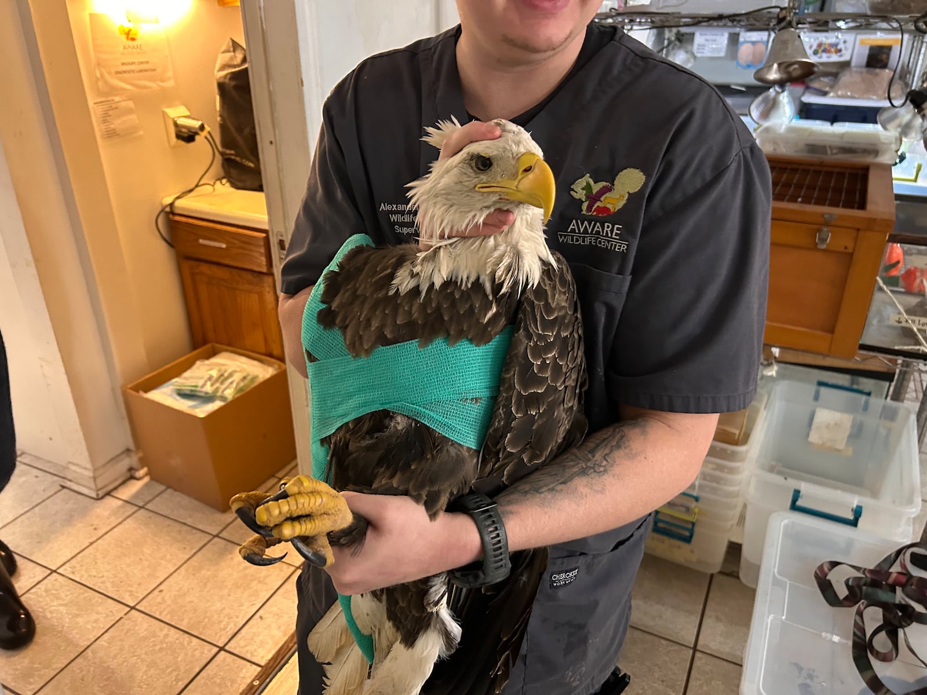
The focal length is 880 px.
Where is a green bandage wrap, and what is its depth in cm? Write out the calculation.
Position in the image: (395, 387)
Edge pixels: (369, 238), (369, 661)
Size in pixels = 661 - 238 = 423 px
True size ≈ 52.4 cm
Depth = focal length * true size / size in pixels = 880 * 52.4 / 423 = 109.0 cm
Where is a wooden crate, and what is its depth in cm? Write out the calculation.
Position in the image: (826, 250)
Edge pixels: (811, 350), (837, 161)
Size in pixels = sqrt((837 - 811)^2 + (350 - 161)^2) = 191 px
True size ≈ 37.7 cm
Depth = focal length * true size / size in pixels = 880 * 37.7 / 191 = 173.7 cm
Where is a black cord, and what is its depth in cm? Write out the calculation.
Position in the image: (191, 189)
Edge pixels: (159, 236), (216, 145)
Size in pixels = sqrt((216 - 159)^2 + (236 - 145)^2) = 107 px
True size ≈ 31.5 cm
Depth = focal length * true size / size in pixels = 880 * 31.5 / 107 = 259.1 cm
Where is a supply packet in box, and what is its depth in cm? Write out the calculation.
Position in the image: (211, 383)
Edge pixels: (146, 396), (272, 366)
Size in pixels = sqrt((272 - 146)^2 + (396 - 366)^2) = 130 px
True size ≈ 35.3 cm
Depth = focal length * true size / size in pixels = 880 * 35.3 / 130 = 239.0 cm
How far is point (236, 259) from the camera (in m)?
2.399
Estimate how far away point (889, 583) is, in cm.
161.2
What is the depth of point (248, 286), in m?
2.444
